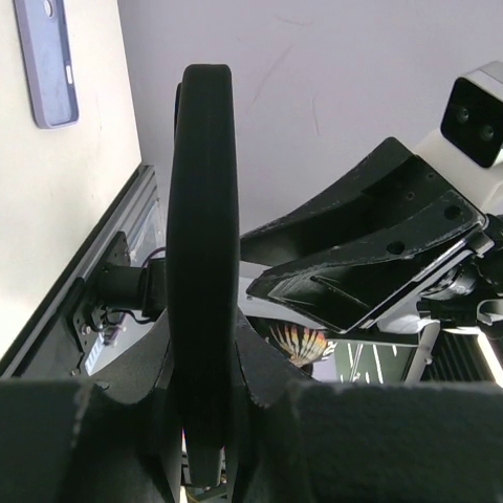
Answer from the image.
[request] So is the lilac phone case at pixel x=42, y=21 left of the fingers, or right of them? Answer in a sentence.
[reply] To reach the lilac phone case at pixel x=42, y=21, the hand has to go left.
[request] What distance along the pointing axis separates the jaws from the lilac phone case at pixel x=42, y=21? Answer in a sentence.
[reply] In the pointing direction, the distance still to close between the jaws and the lilac phone case at pixel x=42, y=21 is 36 centimeters.
